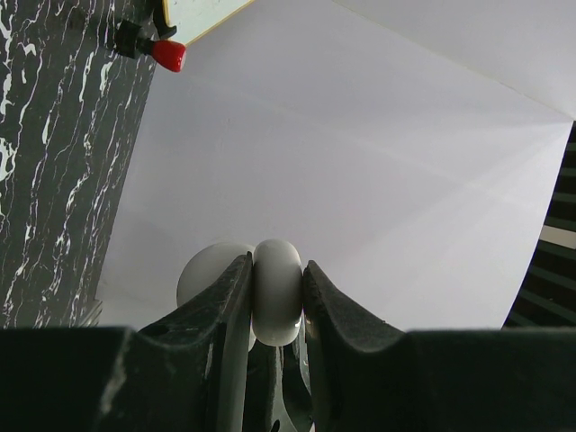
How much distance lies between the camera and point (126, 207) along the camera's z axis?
2.273 feet

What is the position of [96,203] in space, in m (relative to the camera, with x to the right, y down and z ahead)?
(-0.277, -0.022, 0.527)

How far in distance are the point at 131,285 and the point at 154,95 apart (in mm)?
384

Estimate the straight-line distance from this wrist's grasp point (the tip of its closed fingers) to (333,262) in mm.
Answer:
648

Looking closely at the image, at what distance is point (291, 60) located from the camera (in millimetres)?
707

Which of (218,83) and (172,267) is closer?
(218,83)

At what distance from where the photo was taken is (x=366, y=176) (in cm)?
76.5

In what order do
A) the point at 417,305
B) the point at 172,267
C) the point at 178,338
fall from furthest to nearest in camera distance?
1. the point at 417,305
2. the point at 172,267
3. the point at 178,338

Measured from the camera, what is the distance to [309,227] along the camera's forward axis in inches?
29.98

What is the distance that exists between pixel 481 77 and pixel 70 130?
814mm

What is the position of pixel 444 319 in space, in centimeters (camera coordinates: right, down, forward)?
(39.3, 24.3, 84.7)

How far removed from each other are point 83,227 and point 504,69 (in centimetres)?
86.3

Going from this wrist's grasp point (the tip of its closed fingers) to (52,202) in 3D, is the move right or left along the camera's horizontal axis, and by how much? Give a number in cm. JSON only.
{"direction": "left", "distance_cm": 24.2}

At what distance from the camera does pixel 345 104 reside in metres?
0.736

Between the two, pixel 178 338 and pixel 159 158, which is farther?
pixel 159 158

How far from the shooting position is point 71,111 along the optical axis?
35.2 centimetres

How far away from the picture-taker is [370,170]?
0.764 metres

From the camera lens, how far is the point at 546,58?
67.9 centimetres

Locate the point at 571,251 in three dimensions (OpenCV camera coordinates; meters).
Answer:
(1.632, 0.186, 1.958)

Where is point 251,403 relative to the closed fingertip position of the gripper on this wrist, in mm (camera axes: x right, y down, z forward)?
(-16, 89, 56)

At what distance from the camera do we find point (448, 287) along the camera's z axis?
0.836m

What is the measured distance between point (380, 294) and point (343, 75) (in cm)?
48.9

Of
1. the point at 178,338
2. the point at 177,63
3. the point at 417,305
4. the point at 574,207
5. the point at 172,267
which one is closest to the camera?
the point at 178,338

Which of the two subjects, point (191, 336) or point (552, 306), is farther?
point (552, 306)

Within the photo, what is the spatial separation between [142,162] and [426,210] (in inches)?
24.24

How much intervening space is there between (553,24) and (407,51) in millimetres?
247

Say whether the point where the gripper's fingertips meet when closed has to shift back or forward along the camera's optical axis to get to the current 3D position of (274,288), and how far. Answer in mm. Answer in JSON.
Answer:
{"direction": "back", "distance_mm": 18}
